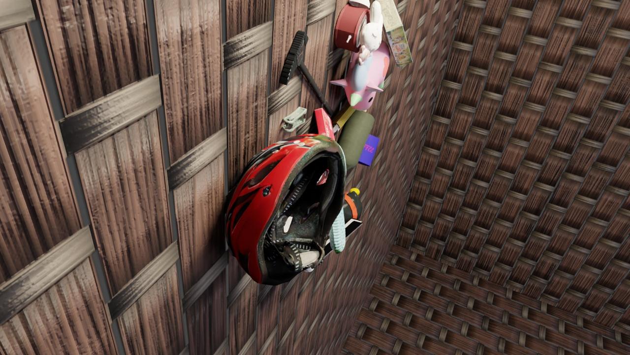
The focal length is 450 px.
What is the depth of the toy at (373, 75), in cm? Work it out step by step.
Edge pixels: (388, 46), (346, 98)
Physical span ≈ 15.6 cm
Apparent span = √((388 − 346)² + (98 − 46)²) = 67 px
Distance = focal length × physical span / apparent span = 450 × 15.6 / 67 = 104.8 cm
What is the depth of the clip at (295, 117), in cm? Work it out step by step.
Edge pixels: (282, 128), (307, 110)
Physical span ≈ 5.9 cm
Apparent span = √((307 − 282)² + (128 − 110)²) = 31 px
Distance = focal length × physical span / apparent span = 450 × 5.9 / 31 = 85.6 cm
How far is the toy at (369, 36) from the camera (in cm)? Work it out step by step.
Edge pixels: (373, 1), (367, 58)
Physical span ≈ 11.9 cm
Apparent span = √((373 − 367)² + (58 − 1)²) = 57 px
Distance = focal length × physical span / apparent span = 450 × 11.9 / 57 = 93.9 cm
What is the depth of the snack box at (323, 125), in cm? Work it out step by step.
Edge pixels: (320, 107), (327, 136)
Physical span ≈ 6.5 cm
Apparent span = √((327 − 320)² + (136 − 107)²) = 30 px
Distance = focal length × physical span / apparent span = 450 × 6.5 / 30 = 97.5 cm
